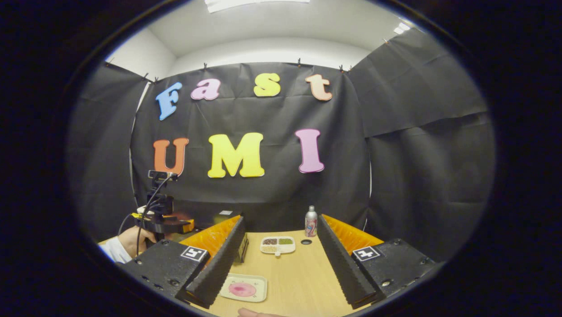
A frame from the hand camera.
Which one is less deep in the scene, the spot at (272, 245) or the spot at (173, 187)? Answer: The spot at (272, 245)
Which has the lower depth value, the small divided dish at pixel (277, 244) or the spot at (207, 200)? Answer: The small divided dish at pixel (277, 244)
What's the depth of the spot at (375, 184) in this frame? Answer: 78.4cm
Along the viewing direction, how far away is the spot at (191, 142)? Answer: 79.9cm
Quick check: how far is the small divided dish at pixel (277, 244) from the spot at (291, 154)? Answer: 56.3cm
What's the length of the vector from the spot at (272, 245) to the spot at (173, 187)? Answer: 74.4cm
